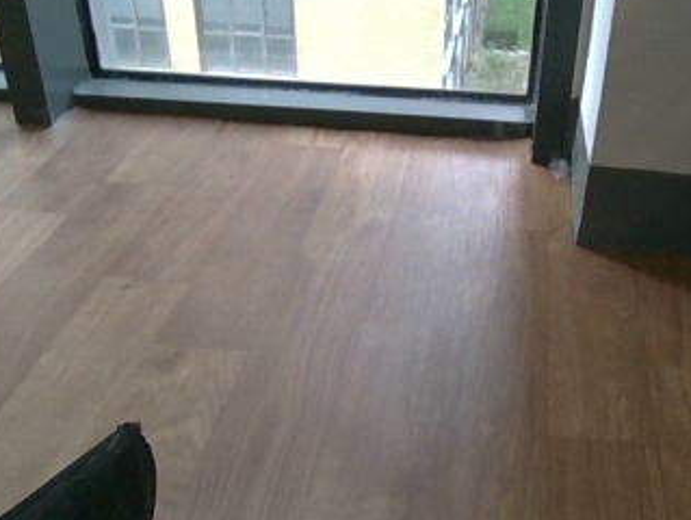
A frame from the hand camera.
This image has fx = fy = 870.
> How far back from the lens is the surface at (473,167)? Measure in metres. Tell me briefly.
Roughly 1.33 m from the viewpoint.
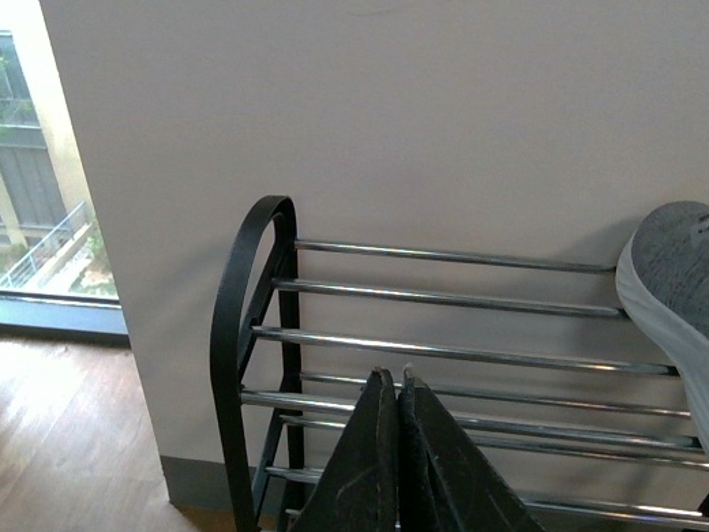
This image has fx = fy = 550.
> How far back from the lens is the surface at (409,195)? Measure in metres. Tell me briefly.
Roughly 0.50 m from the viewpoint.
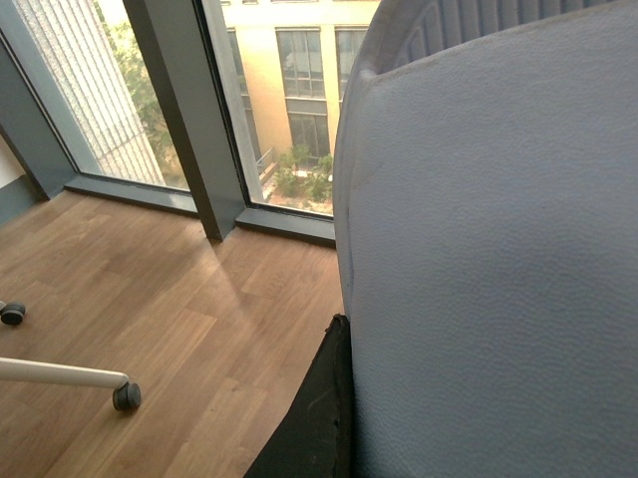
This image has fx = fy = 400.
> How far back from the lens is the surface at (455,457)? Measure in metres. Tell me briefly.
Roughly 0.06 m from the viewpoint.
